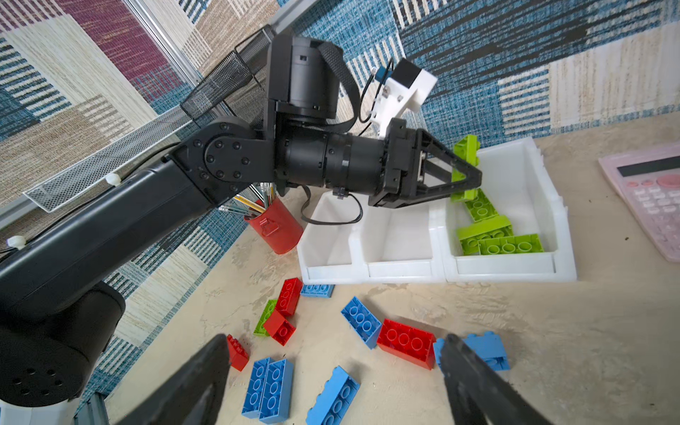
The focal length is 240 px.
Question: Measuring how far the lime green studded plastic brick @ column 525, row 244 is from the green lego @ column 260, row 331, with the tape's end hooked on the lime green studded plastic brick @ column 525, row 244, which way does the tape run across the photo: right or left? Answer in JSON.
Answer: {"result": "left"}

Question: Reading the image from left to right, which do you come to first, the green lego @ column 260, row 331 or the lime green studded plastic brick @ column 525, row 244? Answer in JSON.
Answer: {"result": "the green lego"}

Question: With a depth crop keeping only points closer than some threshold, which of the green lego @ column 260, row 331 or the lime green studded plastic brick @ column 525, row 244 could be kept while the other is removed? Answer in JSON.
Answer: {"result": "the lime green studded plastic brick"}

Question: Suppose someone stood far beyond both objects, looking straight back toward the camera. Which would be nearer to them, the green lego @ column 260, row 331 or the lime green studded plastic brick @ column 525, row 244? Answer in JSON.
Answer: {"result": "the green lego"}

